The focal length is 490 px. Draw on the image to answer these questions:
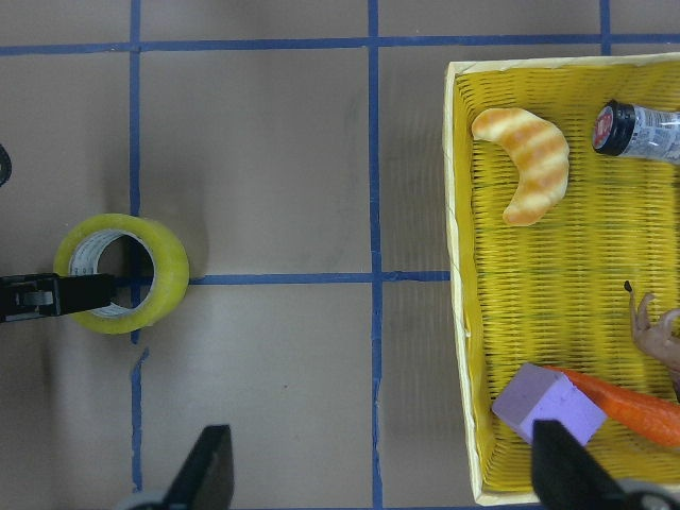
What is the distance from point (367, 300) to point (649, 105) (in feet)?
1.08

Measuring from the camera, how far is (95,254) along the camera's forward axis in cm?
48.1

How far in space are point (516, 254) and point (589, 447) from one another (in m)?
0.20

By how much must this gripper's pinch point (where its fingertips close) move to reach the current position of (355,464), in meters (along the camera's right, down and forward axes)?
(0.002, 0.152, 0.337)

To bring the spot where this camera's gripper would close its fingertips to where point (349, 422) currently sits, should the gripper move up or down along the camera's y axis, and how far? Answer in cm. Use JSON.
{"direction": "down", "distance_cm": 10.9}

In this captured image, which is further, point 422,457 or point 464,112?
point 422,457

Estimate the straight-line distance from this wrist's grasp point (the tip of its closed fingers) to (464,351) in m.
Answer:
0.28

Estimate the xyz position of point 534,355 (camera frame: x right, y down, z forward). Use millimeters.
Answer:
(190, 97, 484)

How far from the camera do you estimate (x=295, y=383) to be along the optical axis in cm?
49.8

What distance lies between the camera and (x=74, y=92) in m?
0.50

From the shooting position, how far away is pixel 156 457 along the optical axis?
1.645 feet

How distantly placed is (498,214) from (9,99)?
1.671ft

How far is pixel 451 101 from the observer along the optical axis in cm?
43.3

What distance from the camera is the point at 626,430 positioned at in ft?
1.59

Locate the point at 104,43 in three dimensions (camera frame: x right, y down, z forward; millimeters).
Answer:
(-240, -217, 499)

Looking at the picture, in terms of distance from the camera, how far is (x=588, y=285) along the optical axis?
486 millimetres

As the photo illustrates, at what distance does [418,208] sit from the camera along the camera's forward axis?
19.51 inches

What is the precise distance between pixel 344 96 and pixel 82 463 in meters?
0.46

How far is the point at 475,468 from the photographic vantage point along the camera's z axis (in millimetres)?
425

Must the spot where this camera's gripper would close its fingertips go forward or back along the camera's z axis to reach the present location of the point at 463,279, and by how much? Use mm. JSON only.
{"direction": "forward", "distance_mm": 275}

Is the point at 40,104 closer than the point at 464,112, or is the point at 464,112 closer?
the point at 464,112

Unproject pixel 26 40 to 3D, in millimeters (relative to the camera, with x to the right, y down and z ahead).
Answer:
(-322, -220, 500)

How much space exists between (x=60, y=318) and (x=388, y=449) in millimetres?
359

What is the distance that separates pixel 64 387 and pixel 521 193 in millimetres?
494

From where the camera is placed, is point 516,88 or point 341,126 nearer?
point 516,88
